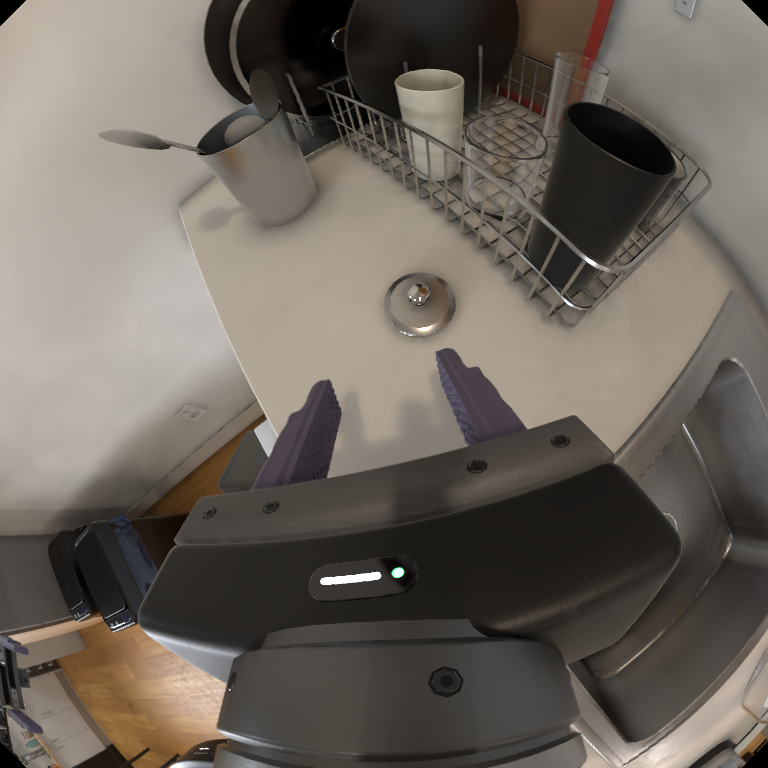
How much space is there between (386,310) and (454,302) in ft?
0.208

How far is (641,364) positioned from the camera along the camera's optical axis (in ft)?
0.786

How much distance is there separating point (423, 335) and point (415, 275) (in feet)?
0.205

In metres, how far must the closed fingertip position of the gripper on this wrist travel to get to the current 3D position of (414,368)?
0.095

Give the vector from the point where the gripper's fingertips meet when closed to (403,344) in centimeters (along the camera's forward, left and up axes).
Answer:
(9.7, -1.6, 3.5)

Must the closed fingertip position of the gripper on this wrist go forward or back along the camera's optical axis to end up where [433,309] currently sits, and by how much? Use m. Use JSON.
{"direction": "forward", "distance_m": 0.092}

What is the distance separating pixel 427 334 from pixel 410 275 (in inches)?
2.51

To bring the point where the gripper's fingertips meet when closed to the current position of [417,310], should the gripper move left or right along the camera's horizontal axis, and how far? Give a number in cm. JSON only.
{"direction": "right", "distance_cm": 2.9}

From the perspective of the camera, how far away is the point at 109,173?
271 millimetres

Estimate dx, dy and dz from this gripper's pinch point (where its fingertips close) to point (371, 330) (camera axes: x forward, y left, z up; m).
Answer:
(0.105, 0.013, 0.049)

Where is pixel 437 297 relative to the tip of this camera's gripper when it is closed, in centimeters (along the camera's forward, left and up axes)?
(9.4, -4.7, 7.9)

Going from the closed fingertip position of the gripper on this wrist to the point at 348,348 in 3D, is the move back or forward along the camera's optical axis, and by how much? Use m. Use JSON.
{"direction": "forward", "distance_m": 0.105}

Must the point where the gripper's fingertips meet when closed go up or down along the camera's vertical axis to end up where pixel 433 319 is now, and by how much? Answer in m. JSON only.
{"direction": "up", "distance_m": 0.057}

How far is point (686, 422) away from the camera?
345 millimetres

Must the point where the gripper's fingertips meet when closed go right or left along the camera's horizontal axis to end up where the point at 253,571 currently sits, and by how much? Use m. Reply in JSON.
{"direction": "left", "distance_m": 0.028}

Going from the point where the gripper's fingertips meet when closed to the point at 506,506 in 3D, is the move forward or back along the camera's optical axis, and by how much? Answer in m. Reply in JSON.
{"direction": "back", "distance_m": 0.133}

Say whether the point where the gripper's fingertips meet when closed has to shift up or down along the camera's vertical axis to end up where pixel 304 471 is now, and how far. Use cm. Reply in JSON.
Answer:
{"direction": "down", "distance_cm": 3.3}

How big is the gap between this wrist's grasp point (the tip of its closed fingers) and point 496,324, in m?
0.144

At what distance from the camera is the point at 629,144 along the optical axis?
5.57 inches

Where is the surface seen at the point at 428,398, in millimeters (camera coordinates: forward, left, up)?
(268, -38, -12)
